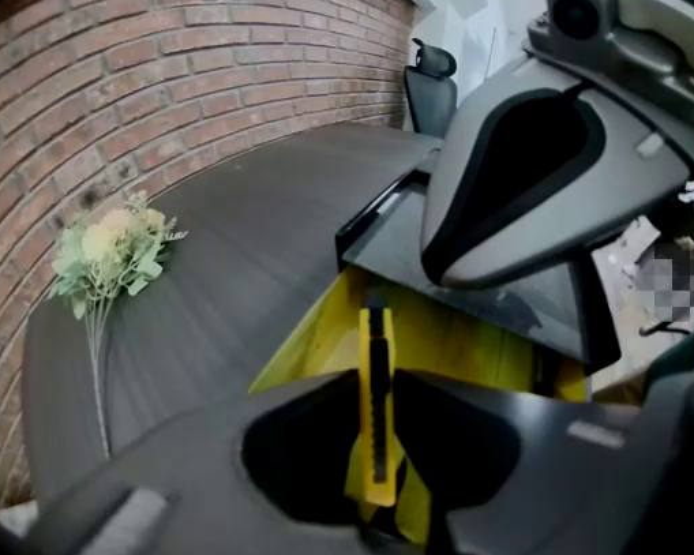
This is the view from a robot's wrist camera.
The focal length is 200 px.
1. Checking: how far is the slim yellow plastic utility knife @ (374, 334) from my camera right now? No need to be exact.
~11 centimeters
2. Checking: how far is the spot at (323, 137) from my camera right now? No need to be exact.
~56 centimeters
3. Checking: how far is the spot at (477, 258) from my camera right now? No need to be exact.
~7 centimeters
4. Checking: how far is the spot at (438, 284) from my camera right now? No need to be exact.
~8 centimeters
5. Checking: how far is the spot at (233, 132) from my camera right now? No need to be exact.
~45 centimeters
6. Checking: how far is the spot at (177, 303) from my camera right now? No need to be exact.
~19 centimeters
